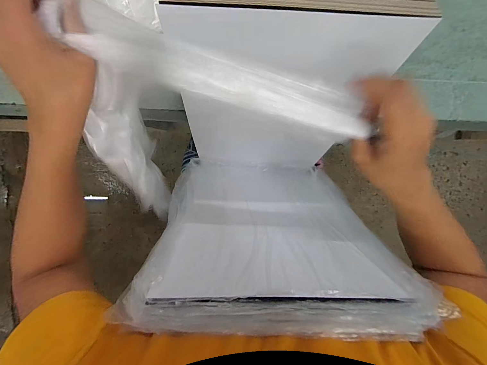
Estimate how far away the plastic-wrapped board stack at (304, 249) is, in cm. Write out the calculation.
Edges: (115, 302), (457, 315)
Actual span ≈ 52.2 cm
Apparent span = √((457 − 115)² + (315 − 302)²) = 342 px
Focal length ≈ 250 px
Distance = focal length × actual span ÷ apparent span = 250 × 52.2 ÷ 342 = 38.2 cm
